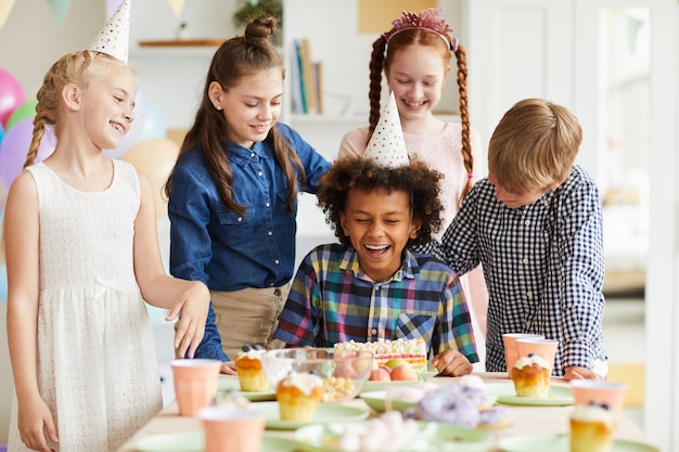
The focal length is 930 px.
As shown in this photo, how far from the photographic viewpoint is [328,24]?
3984 millimetres

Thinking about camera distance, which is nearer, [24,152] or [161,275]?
[161,275]

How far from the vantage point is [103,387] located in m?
1.73

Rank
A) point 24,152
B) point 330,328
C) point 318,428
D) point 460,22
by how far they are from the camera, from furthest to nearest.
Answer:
point 460,22
point 24,152
point 330,328
point 318,428

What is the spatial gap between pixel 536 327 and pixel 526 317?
0.03 m

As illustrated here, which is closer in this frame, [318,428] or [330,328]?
[318,428]

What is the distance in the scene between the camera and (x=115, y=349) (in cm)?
175

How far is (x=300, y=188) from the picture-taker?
2.21 meters

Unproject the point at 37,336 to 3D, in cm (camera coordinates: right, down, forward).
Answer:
(-56, 21, 173)

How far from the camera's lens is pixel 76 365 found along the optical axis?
1724mm

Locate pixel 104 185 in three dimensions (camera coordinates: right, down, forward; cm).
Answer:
(-46, -8, 182)

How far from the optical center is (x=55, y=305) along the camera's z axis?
172 centimetres

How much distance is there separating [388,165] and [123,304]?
2.00ft

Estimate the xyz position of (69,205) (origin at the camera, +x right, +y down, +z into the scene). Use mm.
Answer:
(-507, -39, 1748)

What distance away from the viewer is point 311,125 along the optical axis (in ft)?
13.1

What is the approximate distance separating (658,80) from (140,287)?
2.90m

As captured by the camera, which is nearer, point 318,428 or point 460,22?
point 318,428

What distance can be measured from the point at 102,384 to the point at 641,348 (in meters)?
5.16

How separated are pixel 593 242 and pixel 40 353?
1089mm

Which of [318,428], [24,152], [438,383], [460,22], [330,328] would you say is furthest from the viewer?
[460,22]

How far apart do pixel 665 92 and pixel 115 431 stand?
307 centimetres

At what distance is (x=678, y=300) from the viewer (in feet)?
13.1

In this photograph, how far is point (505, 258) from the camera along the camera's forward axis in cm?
195
